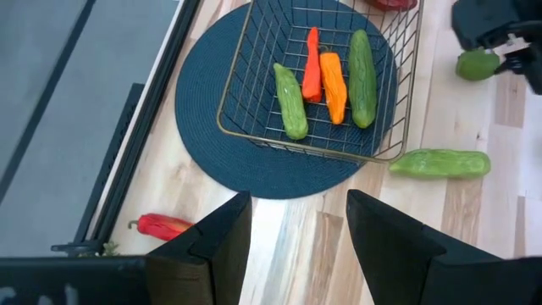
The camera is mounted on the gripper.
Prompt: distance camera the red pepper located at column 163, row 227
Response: 41 centimetres, roughly.

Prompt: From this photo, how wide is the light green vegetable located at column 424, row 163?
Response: It's about 4 centimetres across.

